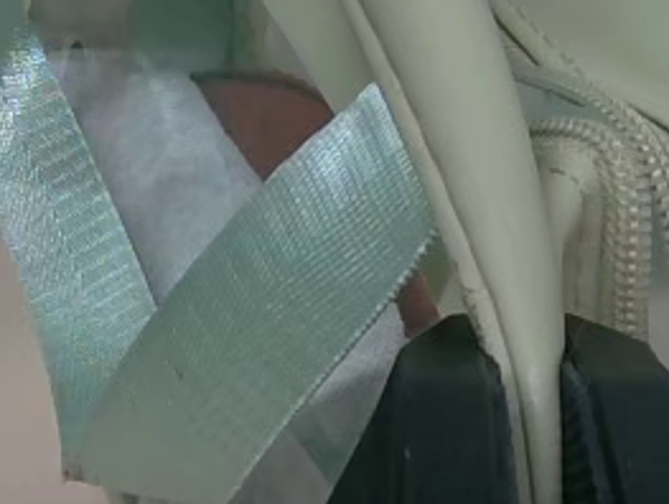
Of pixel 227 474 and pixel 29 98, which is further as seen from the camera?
pixel 29 98

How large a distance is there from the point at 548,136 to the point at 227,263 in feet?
0.118

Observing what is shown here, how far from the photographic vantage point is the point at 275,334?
4.11 inches

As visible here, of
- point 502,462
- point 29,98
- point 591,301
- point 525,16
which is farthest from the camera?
point 29,98

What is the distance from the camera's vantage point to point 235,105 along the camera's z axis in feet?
0.554

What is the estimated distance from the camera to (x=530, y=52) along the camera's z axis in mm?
115

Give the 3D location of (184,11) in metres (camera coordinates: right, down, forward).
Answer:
(-0.025, -0.041, 0.171)

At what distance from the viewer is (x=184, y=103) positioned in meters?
0.171

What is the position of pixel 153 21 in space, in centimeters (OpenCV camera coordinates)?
(-3.0, -3.9, 17.3)

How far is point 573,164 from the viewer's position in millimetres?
103

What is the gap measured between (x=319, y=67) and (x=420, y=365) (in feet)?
0.130

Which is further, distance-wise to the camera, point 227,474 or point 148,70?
point 148,70

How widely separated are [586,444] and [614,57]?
0.074m

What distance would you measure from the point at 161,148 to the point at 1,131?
2.9cm

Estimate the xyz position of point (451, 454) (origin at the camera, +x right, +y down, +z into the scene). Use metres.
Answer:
(0.008, 0.014, 0.069)

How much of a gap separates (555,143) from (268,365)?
1.50 inches

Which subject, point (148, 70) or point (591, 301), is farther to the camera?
point (148, 70)

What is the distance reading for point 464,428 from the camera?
0.230 feet

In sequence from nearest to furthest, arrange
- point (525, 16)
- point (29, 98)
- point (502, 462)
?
point (502, 462) < point (525, 16) < point (29, 98)

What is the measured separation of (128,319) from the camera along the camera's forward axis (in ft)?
0.513

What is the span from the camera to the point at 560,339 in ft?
0.272

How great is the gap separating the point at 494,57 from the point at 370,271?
0.023 m

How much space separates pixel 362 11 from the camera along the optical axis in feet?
0.312
